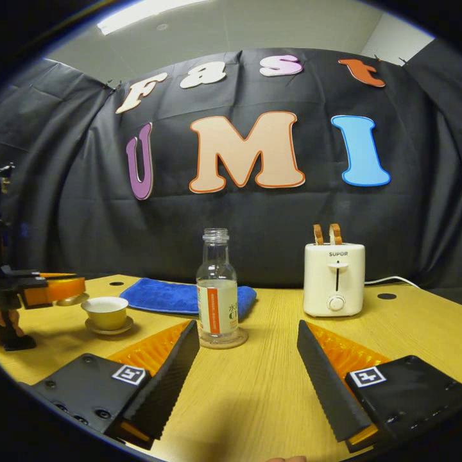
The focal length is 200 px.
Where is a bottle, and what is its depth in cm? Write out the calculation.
Location: (221, 332)
Endpoints: (197, 290), (236, 285)
Span in pixels = sqrt((236 - 197)**2 + (290 - 285)**2) = 39 px
Actual span ~ 6.0 cm
Depth = focal length * actual span / span in pixels = 200 * 6.0 / 39 = 30.8 cm
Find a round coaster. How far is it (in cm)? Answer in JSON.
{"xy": [129, 321], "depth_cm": 29.7}
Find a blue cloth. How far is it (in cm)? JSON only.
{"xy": [153, 296], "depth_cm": 45.0}
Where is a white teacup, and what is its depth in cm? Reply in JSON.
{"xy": [104, 308], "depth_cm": 25.4}
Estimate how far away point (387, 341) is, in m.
0.244
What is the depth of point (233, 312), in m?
0.299
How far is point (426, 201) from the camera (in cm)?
50.9
